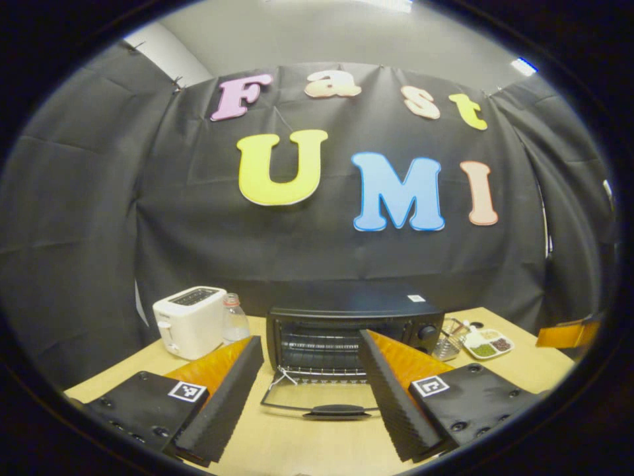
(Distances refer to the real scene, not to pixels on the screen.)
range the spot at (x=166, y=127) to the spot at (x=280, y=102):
60.6 centimetres
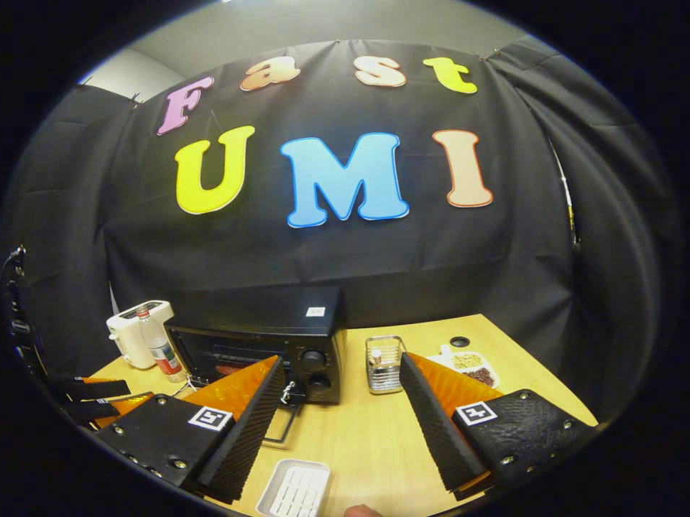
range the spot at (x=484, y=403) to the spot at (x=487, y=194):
73.3 centimetres
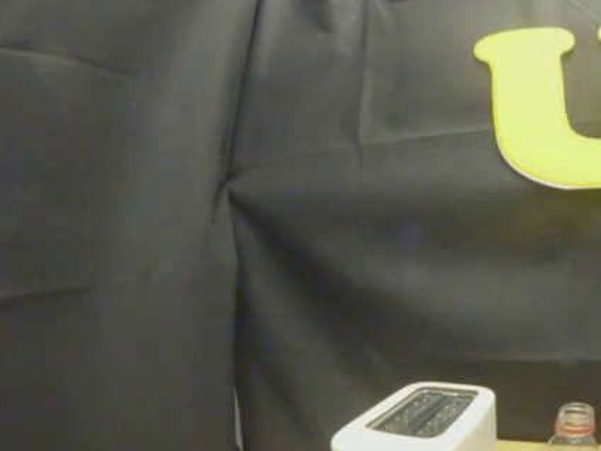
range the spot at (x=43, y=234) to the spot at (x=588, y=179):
80.3 centimetres
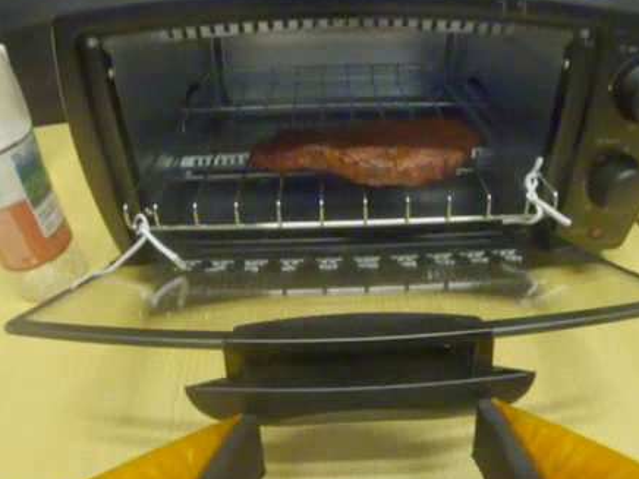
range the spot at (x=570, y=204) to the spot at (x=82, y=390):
33.1 centimetres
